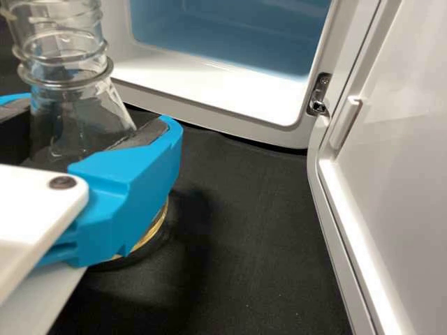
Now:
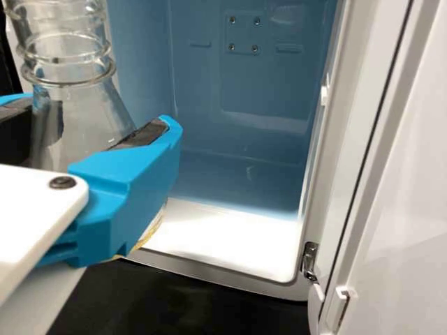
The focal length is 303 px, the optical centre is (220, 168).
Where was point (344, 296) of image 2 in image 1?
[357, 103]
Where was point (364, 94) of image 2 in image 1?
out of view
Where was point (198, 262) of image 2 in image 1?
[199, 106]
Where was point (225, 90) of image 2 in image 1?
out of view
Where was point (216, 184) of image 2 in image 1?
[221, 47]
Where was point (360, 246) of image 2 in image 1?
[387, 38]
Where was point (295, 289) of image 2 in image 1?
[296, 135]
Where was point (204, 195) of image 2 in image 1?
[207, 55]
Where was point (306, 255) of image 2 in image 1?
[317, 90]
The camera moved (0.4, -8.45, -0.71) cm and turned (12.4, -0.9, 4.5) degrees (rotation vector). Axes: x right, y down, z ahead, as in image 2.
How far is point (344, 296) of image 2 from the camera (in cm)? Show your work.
In image 1: (357, 103)
Lens distortion: small
Corrected for the turn = (357, 103) rotated by (-12.4, 0.9, -4.5) degrees = (356, 159)
Shift in y = 159 - 296 = -137 px
Pixels from centre = 159 - 168 = -9 px
Depth = (focal length * move down - pixels from centre * move ahead) / shift = (303 * (-8.45) - (-9) * (-0.71)) / (-137) = (-2560.35 - 6.39) / (-137) = -2566.74 / (-137) = 18.7 cm
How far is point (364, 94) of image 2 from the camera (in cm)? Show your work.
In image 1: out of view, so can't triangulate
Depth by eye: about 16.3 cm
